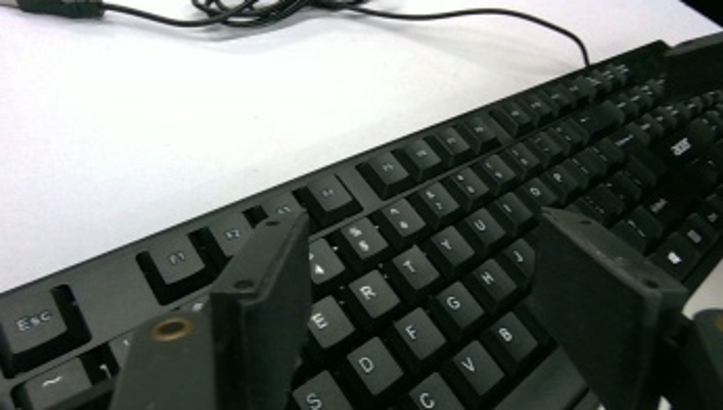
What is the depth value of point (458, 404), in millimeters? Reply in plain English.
The camera depth at point (458, 404) is 134 millimetres.
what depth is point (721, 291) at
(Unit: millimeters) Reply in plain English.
The range from the camera to point (721, 291) is 215 millimetres.
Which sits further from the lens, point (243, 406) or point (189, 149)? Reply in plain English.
Of point (189, 149) and point (243, 406), the camera is farther from point (189, 149).
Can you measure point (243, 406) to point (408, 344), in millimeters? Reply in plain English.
The segment joining point (243, 406) and point (408, 344) has a length of 78 millimetres.
